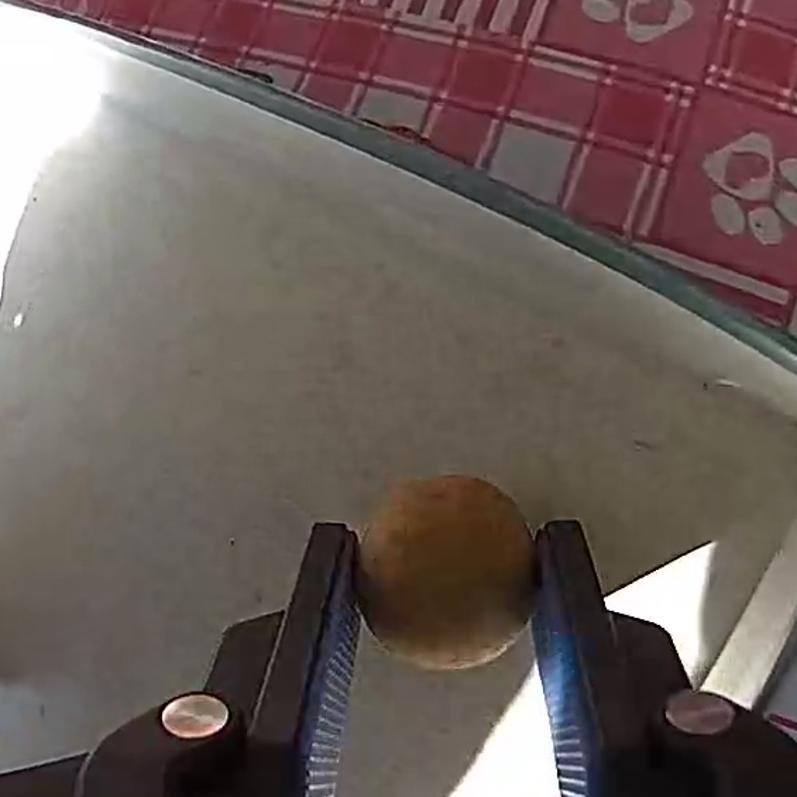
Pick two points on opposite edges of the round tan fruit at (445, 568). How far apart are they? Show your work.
Real size ≈ 2.7 cm
Opposite edges: (445, 476), (445, 669)
Apparent size = 669 - 476 = 193 px
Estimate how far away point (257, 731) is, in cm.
7.6
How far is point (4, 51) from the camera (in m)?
0.163
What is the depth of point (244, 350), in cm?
14.6
